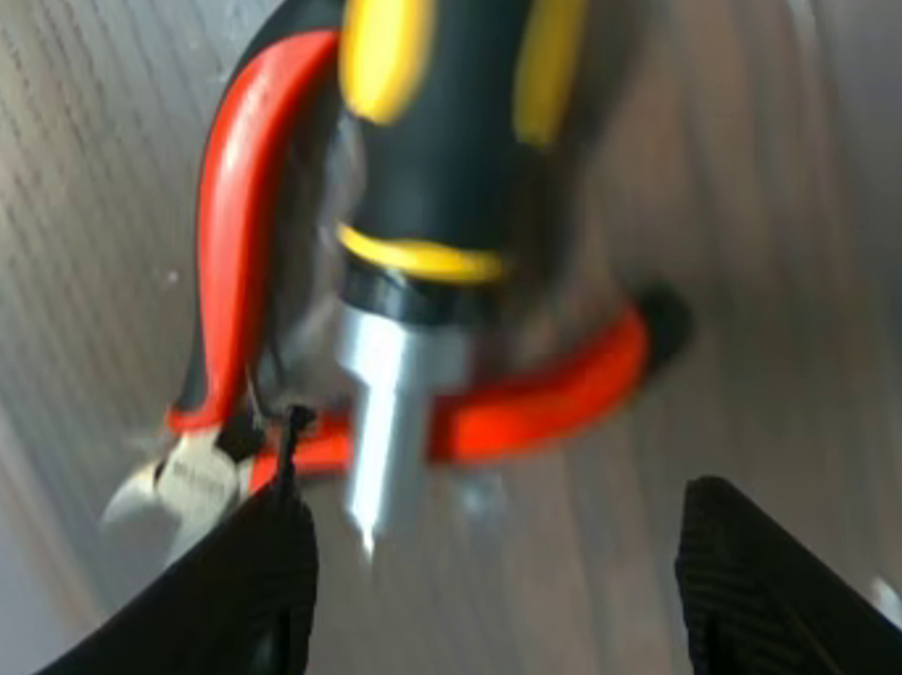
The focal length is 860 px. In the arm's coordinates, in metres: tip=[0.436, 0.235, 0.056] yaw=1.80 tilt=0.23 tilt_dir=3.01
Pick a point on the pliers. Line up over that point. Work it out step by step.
Pliers: at (528, 410)
Going straight down, the gripper lands at: (468, 370)
Offset right in the image ~ 0.010 m
Offset up in the image ~ -0.006 m
Image right, in the arm's axes = (cos(yaw), sin(yaw)) = (cos(1.80), sin(1.80)) = (-0.227, 0.974)
Image up, in the arm's axes = (-sin(yaw), cos(yaw)) = (-0.974, -0.227)
Move = offset right * image right + offset up * image up = 0.010 * (-0.227, 0.974) + (-0.006) * (-0.974, -0.227) = (0.004, 0.011) m
Goal = tip + move = (0.436, 0.235) + (0.004, 0.011) = (0.440, 0.246) m
Distance to move = sqrt(0.004**2 + 0.011**2) = 0.012 m
Lined up before moving (within 0.02 m)? 0.012 < 0.02, so yes
